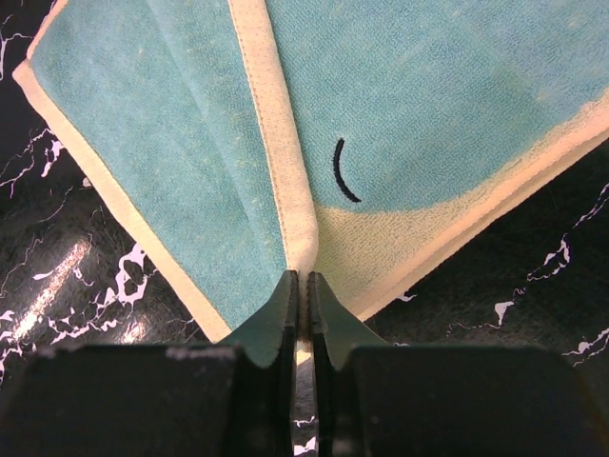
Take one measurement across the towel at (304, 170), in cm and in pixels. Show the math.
True size ≈ 24.6 cm
Endpoints: (83, 170), (562, 170)
Size in pixels = 562 − 83 = 479 px
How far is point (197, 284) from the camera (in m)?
0.20
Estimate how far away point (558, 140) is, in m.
0.15
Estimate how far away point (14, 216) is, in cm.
24.5
